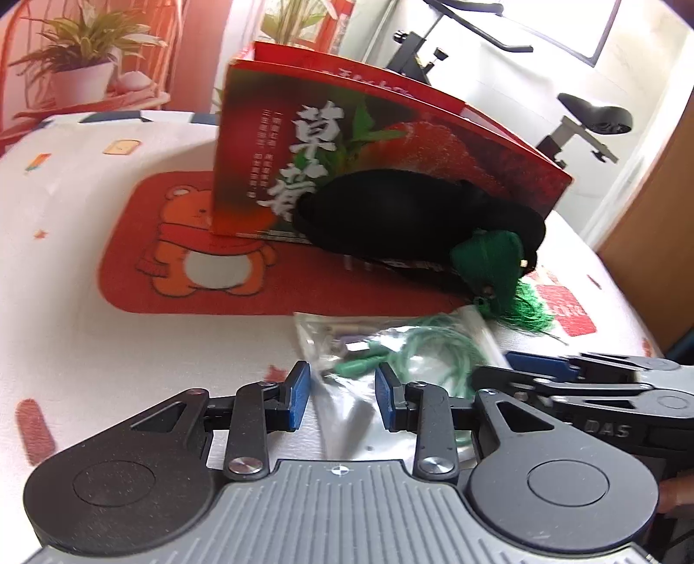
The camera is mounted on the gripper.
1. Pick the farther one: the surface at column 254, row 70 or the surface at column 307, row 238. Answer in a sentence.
Between the surface at column 307, row 238 and the surface at column 254, row 70, the one that lies farther from the camera is the surface at column 307, row 238.
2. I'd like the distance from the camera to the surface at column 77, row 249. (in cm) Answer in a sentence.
Measured from the camera, the surface at column 77, row 249 is 17.0 cm away.
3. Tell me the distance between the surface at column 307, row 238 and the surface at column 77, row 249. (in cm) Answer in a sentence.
The 3D distance between the surface at column 307, row 238 and the surface at column 77, row 249 comes to 17.1 cm.
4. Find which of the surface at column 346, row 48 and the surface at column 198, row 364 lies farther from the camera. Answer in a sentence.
When the surface at column 346, row 48 and the surface at column 198, row 364 are compared by camera distance, the farther is the surface at column 346, row 48.
